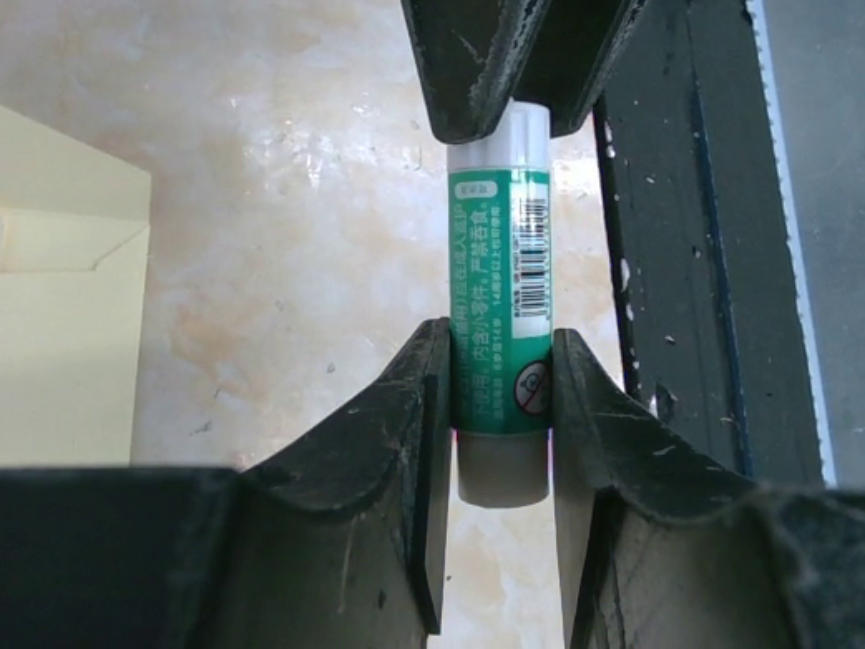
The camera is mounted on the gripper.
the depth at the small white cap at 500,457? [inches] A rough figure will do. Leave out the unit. 5
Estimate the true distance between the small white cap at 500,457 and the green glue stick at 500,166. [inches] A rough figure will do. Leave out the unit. 2
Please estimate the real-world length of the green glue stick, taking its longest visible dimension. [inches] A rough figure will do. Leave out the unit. 3
